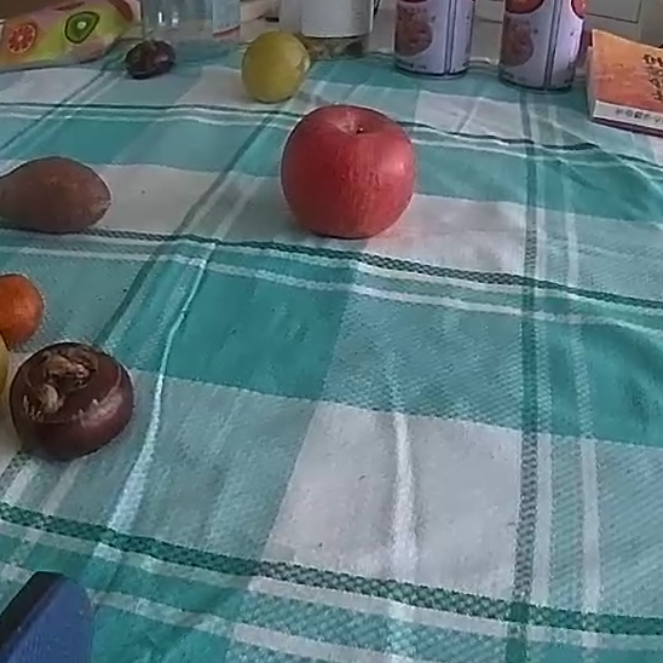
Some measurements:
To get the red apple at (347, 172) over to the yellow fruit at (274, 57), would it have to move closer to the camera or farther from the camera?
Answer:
farther
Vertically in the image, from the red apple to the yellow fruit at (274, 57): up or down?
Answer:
up
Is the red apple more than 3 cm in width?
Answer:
yes
